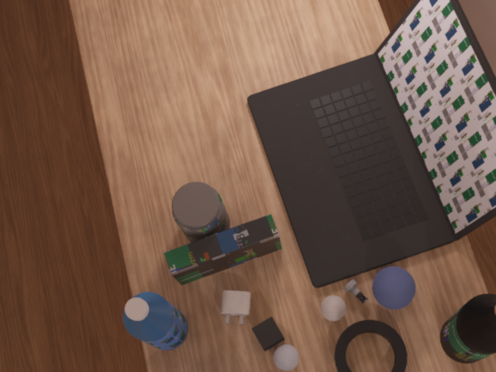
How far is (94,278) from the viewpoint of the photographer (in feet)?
6.178

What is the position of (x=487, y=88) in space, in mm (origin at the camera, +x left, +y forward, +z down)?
(-344, 1067, -140)

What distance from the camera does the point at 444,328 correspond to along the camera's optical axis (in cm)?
111.9

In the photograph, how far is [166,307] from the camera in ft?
3.462

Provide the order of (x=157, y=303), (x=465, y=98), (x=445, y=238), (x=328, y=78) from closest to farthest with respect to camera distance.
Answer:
(x=157, y=303) < (x=465, y=98) < (x=445, y=238) < (x=328, y=78)

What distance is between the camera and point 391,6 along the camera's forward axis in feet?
6.702

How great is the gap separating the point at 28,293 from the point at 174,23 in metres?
0.876

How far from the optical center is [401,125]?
1.260m

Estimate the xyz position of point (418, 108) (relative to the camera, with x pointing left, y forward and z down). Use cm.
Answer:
(-27.9, 121.9, -12.8)

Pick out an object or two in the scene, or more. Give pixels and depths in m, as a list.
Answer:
- laptop [386, 146]: 1.251 m
- bolt [355, 291]: 1.175 m

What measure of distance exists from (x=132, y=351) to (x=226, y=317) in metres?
0.707

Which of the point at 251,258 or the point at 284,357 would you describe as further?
the point at 251,258

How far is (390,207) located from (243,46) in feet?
1.311

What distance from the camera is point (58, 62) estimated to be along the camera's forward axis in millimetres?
2089

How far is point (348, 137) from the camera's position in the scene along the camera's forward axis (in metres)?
1.261

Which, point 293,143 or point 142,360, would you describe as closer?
point 293,143

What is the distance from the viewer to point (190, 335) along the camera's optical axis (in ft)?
3.922

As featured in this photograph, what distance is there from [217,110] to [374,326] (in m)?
0.462
